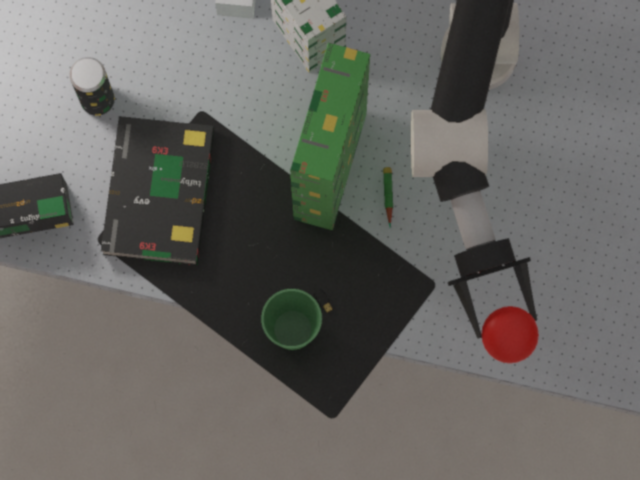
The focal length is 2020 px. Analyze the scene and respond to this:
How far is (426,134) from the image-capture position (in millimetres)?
2613

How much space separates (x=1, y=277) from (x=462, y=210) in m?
1.313

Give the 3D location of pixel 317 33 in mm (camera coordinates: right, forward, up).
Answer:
(-4, 2916, 298)

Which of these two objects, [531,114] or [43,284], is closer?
[531,114]

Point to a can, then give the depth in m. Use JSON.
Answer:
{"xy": [92, 86], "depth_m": 2.927}

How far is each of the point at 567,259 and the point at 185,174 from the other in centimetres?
58.1

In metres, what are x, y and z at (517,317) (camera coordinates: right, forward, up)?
(0.254, 2.603, -0.100)

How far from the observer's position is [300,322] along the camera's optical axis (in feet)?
9.783

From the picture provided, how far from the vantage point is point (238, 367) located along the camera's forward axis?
3.653 m

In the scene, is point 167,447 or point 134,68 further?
point 167,447

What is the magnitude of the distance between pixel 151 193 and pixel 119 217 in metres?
0.059

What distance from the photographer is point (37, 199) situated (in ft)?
9.701

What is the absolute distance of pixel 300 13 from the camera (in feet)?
9.590

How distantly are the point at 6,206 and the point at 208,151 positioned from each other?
309 millimetres

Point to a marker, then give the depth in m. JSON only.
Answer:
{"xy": [388, 193], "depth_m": 3.015}

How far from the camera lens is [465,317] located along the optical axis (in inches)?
117.59

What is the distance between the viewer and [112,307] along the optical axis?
3.678 meters

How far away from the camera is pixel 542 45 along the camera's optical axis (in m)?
3.077

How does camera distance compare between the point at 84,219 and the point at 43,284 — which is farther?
the point at 43,284
